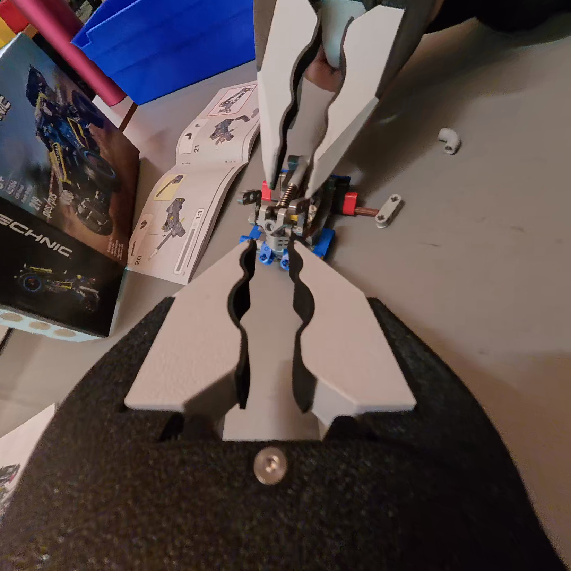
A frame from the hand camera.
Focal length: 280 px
more distant: point x=110, y=331 or point x=251, y=402 - Point x=110, y=331
point x=61, y=76 depth - 26 cm
point x=369, y=268 to point x=251, y=402 dist - 11 cm
depth at point x=557, y=161 - 16 cm
point x=129, y=360 depth from viewpoint - 7 cm
distance point x=61, y=76 to point x=129, y=360 - 35 cm
